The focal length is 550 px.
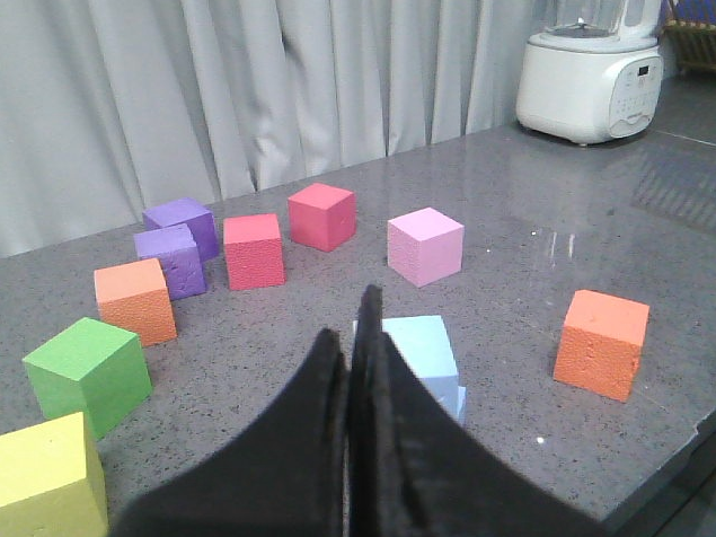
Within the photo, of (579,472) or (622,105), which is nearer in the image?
(579,472)

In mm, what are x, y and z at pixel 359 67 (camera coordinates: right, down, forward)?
(2, -322, 873)

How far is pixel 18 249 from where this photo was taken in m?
0.70

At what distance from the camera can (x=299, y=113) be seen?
2.796 ft

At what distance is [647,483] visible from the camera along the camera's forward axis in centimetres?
40.2

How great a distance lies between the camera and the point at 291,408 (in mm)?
87

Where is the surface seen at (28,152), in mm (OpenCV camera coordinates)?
(-391, -137, 657)

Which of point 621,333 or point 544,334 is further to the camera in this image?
point 544,334

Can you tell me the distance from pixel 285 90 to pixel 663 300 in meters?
0.56

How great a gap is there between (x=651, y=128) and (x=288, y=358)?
3.014 feet

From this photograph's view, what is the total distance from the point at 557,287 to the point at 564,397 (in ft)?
0.56

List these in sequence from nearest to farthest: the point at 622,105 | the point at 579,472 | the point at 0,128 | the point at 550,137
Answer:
the point at 579,472 < the point at 0,128 < the point at 622,105 < the point at 550,137

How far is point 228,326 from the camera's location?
22.05 inches

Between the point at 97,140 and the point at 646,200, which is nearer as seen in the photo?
the point at 97,140

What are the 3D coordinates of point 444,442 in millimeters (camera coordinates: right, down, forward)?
(12, 24, 78)

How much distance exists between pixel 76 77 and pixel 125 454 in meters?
0.46

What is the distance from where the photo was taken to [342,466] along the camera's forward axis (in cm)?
9.1

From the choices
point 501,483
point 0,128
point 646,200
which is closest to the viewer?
point 501,483

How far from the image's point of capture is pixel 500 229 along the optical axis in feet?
2.39

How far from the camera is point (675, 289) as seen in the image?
0.60 metres

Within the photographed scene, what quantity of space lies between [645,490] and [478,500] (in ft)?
1.35

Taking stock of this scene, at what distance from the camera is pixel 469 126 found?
1.07 meters

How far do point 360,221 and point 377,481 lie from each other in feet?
2.24
